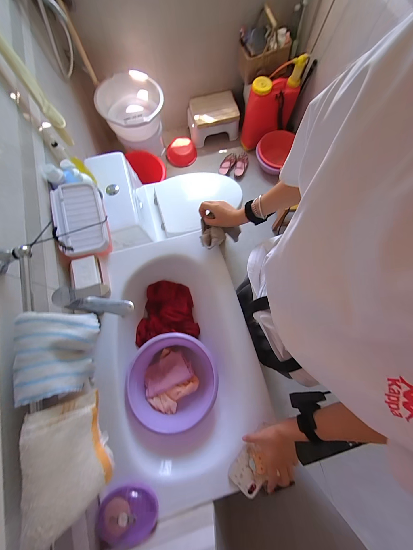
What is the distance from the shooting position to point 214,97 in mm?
1649

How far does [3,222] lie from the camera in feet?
2.826

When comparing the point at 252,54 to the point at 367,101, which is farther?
the point at 252,54

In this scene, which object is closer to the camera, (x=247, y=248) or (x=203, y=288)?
(x=203, y=288)

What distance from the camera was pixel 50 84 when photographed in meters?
1.056

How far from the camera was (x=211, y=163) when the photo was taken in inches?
72.50

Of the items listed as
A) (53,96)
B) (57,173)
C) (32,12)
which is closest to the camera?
(57,173)

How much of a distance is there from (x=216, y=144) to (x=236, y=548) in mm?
2234

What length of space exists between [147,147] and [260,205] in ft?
4.307

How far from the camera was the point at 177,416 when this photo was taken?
0.580 meters

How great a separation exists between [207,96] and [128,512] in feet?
7.384

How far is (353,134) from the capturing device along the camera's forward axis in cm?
18.9

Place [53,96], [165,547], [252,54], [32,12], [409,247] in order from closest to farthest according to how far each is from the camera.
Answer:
[409,247]
[165,547]
[32,12]
[53,96]
[252,54]

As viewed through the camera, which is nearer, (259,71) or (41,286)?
(41,286)

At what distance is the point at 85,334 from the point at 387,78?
521 mm

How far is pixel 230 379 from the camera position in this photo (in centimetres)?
65.5

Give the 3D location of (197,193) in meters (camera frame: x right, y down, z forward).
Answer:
(-0.053, -0.492, 1.286)

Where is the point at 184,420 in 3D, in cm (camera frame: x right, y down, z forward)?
(-6.0, 40.3, 55.9)

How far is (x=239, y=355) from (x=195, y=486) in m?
0.350

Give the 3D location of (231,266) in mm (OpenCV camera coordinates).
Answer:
(183, -56, 1524)

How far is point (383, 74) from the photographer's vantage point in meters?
0.165

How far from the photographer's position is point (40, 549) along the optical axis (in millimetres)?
257

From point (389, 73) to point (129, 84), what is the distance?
1691mm
